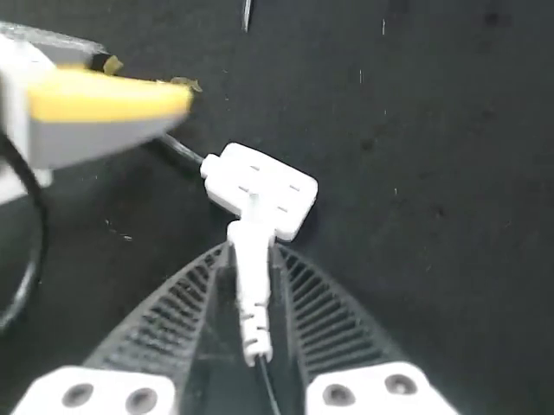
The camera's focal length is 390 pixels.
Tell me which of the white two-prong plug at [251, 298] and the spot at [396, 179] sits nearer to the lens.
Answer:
The white two-prong plug at [251, 298]
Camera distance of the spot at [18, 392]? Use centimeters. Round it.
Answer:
17 cm
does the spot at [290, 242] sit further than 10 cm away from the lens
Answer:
Yes
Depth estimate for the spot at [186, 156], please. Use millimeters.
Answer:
202 mm
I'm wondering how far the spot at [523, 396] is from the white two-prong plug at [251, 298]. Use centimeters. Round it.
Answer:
14 cm
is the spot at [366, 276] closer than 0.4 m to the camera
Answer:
Yes
